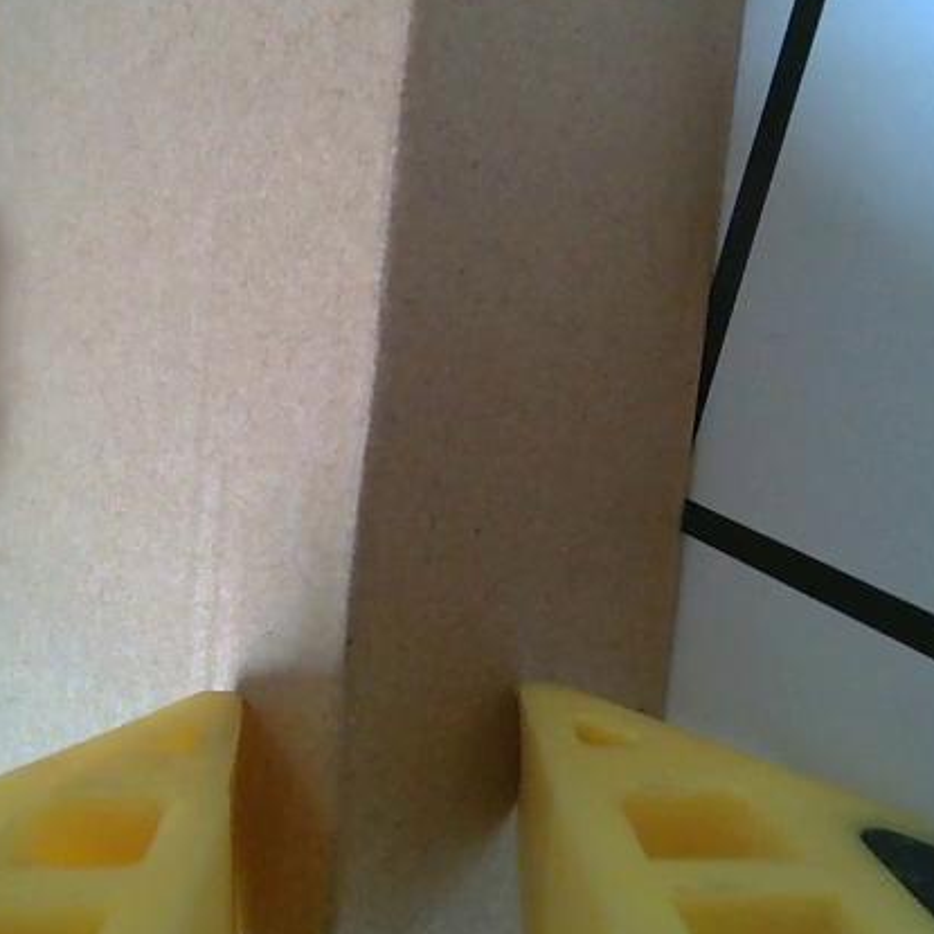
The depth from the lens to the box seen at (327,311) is 0.08 m.
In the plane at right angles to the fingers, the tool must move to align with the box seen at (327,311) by 0.01 m left and 0.04 m up.
